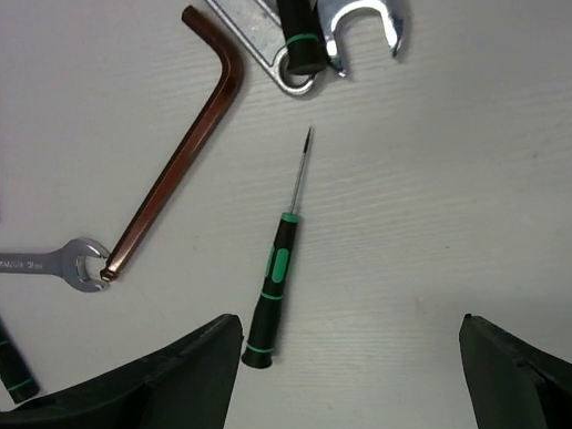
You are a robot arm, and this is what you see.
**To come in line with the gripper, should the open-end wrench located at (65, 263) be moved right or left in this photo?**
Right

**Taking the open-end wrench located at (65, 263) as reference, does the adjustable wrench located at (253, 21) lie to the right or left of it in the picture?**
Right

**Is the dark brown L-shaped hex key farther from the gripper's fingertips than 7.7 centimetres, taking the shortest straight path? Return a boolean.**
True

